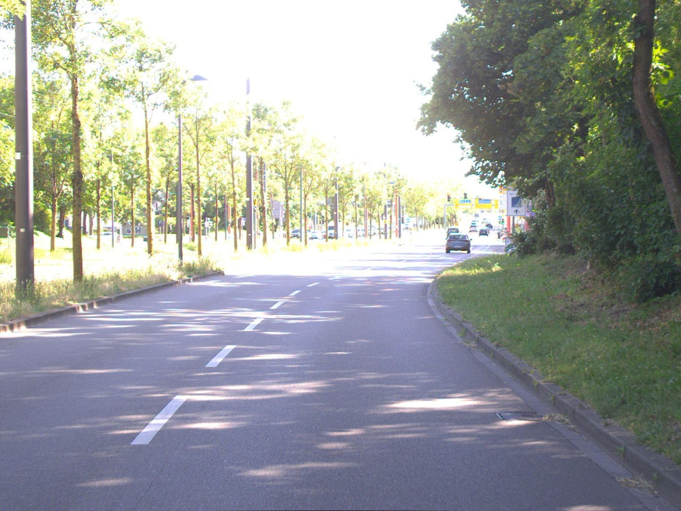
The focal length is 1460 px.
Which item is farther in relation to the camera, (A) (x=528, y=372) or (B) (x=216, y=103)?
(B) (x=216, y=103)

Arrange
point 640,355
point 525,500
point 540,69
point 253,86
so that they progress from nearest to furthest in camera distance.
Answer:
1. point 525,500
2. point 640,355
3. point 540,69
4. point 253,86

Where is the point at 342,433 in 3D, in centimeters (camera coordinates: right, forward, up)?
(2, 1121, -136)

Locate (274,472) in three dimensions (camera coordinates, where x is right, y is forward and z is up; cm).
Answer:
(-42, 929, -137)

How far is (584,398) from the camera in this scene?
1250 centimetres

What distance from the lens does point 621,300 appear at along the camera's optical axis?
2094cm

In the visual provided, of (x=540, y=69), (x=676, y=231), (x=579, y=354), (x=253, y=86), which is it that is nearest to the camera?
(x=579, y=354)

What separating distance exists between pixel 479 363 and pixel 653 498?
28.7ft

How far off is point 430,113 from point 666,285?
35.2 m

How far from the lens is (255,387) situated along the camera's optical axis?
14245 millimetres

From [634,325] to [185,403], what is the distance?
21.6ft

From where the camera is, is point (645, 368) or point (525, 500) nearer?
point (525, 500)

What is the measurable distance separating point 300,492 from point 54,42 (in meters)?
23.6

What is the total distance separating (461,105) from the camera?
139 ft

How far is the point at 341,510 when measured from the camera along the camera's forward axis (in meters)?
8.07

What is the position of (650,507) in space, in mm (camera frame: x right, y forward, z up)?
(1758, 8306, -1424)

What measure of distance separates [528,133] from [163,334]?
853 inches

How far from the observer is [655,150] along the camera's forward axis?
18.9 m

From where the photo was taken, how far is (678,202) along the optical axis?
1973cm

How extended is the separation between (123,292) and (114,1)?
5.96m

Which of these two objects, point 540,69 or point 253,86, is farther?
point 253,86

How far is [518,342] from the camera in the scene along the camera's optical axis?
17.8 m

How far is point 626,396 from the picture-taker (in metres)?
11.9
